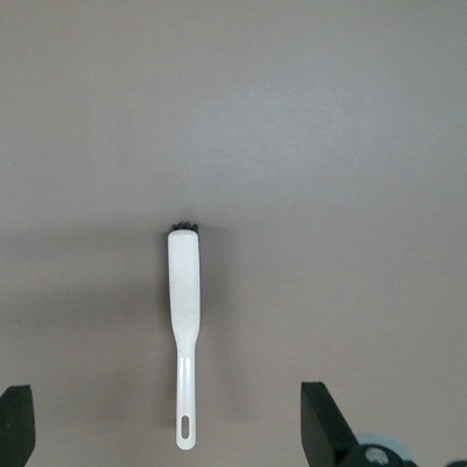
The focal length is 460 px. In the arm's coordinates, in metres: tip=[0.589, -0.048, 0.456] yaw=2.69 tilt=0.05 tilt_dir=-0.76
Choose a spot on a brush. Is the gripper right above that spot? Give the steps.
Brush: pixel (183, 236)
Going straight down, the gripper lands at: (203, 235)
Gap right in the picture ≈ -0.024 m
Gap up in the picture ≈ 0.005 m
Picture right, in the arm's axes = (cos(yaw), sin(yaw)) = (cos(2.69), sin(2.69)) = (-0.900, 0.436)
Picture up, in the arm's axes = (-sin(yaw), cos(yaw)) = (-0.436, -0.900)
Move = gap right · picture right + gap up · picture up = -0.024 · (-0.900, 0.436) + 0.005 · (-0.436, -0.900) = (0.019, -0.015) m
New position = tip + move = (0.589, -0.048) + (0.019, -0.015) = (0.608, -0.063) m
Length of the move = √(0.019² + (-0.015)²) = 0.024 m
Lined up (within 0.02 m)? 0.024 ≥ 0.02, so no
